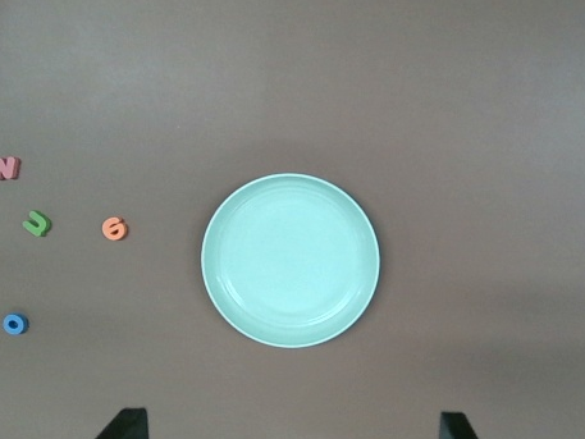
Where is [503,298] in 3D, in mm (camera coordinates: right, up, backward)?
(249, -94, -563)

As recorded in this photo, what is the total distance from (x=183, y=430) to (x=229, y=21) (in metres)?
0.489

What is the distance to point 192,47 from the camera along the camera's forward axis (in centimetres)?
56.2

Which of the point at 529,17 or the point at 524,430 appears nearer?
the point at 529,17

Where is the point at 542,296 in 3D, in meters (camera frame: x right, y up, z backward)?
(0.294, -0.091, -0.558)

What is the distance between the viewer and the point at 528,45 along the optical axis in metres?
0.529

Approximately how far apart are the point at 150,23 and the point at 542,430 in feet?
2.178

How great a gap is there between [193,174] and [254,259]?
0.388ft

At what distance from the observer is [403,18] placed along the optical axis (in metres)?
0.538

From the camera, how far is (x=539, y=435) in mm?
578

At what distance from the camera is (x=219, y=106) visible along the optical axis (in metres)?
0.567

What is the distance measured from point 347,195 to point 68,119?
32.7 cm

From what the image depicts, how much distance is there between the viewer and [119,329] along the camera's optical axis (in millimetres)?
609

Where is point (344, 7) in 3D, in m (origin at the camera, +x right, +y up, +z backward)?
(0.057, 0.229, -0.542)

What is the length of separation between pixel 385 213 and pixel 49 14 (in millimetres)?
432

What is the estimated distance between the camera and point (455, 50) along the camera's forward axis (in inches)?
21.13

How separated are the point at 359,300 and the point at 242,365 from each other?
16.6 centimetres

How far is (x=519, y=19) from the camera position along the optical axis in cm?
52.7

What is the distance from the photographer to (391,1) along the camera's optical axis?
0.537 metres

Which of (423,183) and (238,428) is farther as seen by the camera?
(238,428)
